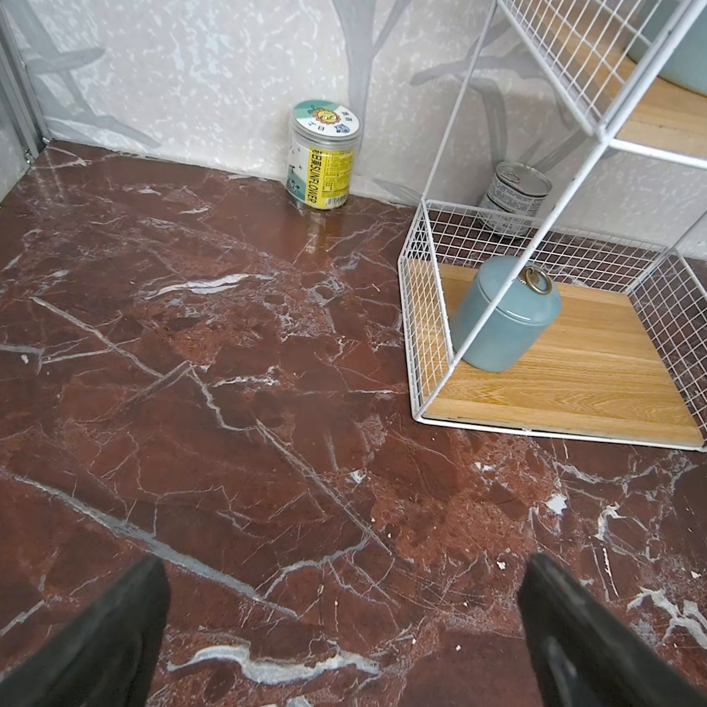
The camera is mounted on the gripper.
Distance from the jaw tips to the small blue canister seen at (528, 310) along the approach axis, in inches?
Roughly 9.5 inches
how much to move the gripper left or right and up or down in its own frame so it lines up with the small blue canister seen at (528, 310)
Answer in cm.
Right by 15.1 centimetres / down by 3.0 centimetres
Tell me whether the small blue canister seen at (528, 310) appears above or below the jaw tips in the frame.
Above
